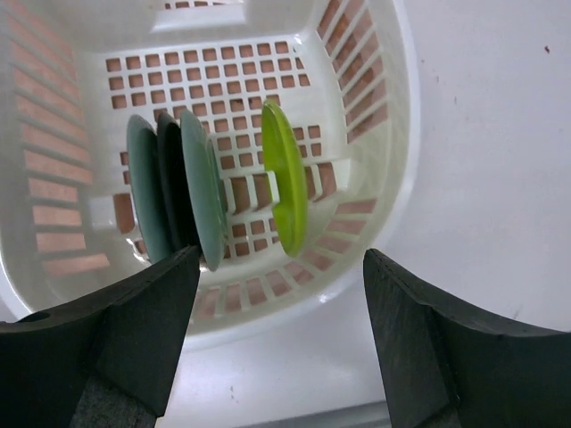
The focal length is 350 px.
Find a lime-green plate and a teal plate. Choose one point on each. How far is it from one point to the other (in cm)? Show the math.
Lime-green plate: at (282, 156), depth ≈ 27.7 cm
Teal plate: at (141, 137), depth ≈ 27.0 cm
Difference in the image plane ≈ 11.0 cm
Depth difference = 27.7 - 27.0 = 0.7 cm
Straight-line distance = √(difference in the image plane² + depth difference²) = √(11.0² + 0.7²) = 11.0 cm
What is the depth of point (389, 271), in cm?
11.3
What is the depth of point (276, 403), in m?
0.412
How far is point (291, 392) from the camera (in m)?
0.415
